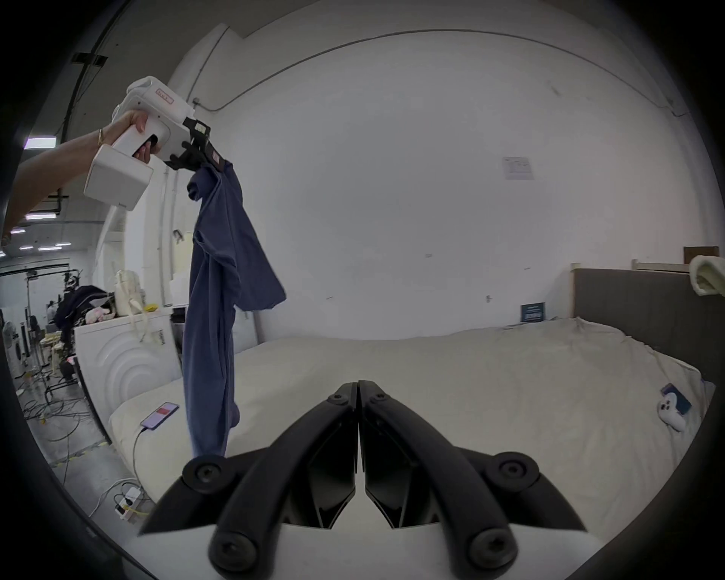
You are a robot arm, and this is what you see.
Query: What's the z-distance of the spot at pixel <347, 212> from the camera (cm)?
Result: Roughly 130.4 centimetres.
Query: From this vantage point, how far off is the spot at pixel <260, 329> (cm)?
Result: 159.3 centimetres or so.
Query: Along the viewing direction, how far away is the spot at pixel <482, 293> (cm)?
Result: Roughly 112.8 centimetres from the viewpoint.
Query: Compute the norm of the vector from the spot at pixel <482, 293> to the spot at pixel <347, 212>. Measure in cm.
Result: roughly 96.0 centimetres
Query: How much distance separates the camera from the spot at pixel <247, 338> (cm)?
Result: I'd say 135.2 centimetres.
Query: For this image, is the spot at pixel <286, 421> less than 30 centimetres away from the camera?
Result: nope
